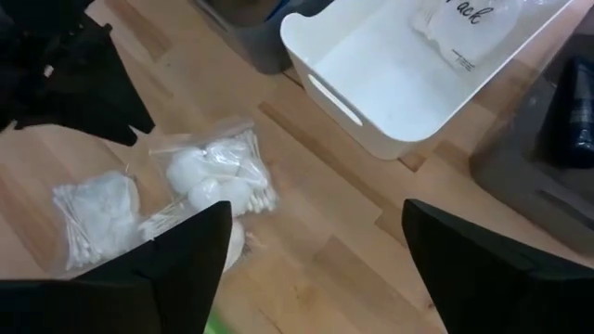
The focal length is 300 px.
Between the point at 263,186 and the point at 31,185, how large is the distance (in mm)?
259

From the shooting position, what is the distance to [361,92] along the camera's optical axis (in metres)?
0.29

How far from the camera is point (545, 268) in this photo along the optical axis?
60mm

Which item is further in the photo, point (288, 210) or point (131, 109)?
point (288, 210)

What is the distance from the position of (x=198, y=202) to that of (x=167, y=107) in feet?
0.42

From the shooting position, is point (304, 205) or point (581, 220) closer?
point (581, 220)

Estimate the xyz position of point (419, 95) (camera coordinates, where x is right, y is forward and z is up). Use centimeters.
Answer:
(11.6, 27.9, 6.6)

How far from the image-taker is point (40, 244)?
29.7cm

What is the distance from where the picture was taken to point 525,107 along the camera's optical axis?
267 millimetres

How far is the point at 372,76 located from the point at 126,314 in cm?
28.4

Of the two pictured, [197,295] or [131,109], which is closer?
[197,295]

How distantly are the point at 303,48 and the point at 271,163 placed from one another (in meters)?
0.11

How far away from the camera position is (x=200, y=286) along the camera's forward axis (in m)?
0.08

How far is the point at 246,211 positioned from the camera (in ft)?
0.84

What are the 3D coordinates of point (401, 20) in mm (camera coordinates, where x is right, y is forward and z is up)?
(107, 301, 145)

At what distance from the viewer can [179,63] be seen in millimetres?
330

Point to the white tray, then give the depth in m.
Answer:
(390, 93), 0.283 m

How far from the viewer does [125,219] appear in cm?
27.1
